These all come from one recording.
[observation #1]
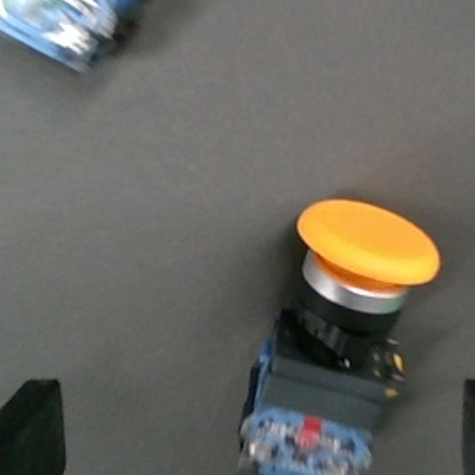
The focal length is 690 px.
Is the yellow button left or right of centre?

right

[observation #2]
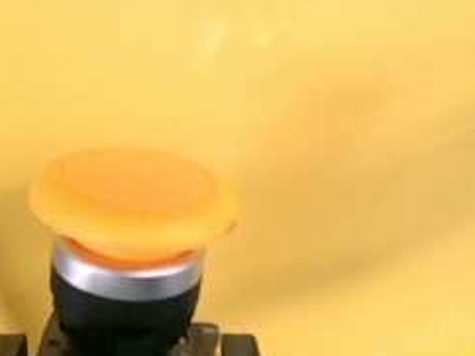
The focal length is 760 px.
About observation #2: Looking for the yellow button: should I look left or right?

left

